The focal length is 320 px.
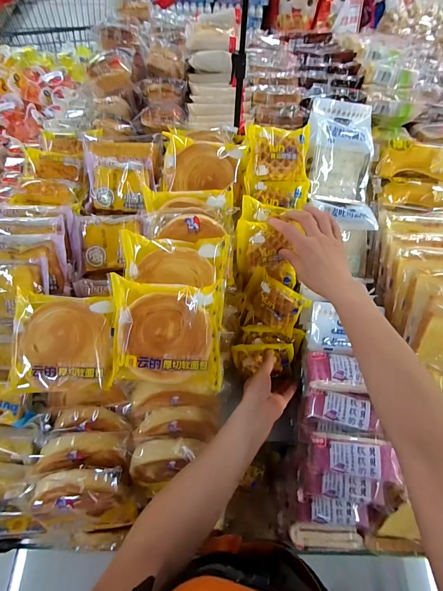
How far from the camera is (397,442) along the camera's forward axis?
0.331 meters

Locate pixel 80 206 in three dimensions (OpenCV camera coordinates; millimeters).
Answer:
(-261, -166, 575)

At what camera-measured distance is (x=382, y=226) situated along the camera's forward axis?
0.558 m

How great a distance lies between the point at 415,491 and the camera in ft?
0.960

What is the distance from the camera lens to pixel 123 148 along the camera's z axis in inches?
22.78

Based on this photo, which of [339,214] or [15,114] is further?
[15,114]

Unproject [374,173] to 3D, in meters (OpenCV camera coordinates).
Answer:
(0.282, -0.226, 0.583)

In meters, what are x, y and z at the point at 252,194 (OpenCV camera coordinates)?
(0.054, -0.179, 0.552)

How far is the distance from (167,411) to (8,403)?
22.9cm

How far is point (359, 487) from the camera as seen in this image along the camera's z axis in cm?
48.4

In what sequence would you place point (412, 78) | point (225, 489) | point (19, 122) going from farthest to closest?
point (19, 122), point (412, 78), point (225, 489)

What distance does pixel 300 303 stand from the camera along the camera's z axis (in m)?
0.531

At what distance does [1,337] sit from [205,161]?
0.439 m

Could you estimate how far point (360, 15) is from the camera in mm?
1968

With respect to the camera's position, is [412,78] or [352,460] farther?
[412,78]

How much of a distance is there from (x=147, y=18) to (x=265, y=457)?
1.101m

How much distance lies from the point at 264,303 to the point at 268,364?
3.88 inches

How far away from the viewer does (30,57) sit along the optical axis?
3.028 feet

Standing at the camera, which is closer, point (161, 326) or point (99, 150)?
point (161, 326)

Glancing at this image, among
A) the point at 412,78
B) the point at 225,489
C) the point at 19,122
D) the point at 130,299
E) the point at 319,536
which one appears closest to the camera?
the point at 225,489

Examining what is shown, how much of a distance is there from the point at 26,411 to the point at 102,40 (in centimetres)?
75.6

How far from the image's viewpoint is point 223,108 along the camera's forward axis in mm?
667

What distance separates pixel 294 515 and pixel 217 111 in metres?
0.772
